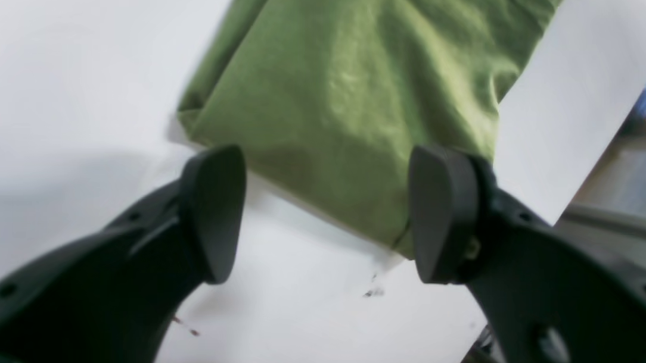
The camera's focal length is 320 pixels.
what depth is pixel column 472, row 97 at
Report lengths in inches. Looks like 8.5 in.
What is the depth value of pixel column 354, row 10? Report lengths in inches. 7.4 in, roughly.
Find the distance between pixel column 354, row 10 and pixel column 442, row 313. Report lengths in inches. Close to 8.4 in.
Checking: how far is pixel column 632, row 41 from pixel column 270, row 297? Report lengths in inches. 13.3 in or so.
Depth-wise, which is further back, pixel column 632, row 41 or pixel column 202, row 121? Pixel column 632, row 41 is the farther one.
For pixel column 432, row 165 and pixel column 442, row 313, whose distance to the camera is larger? Pixel column 442, row 313.
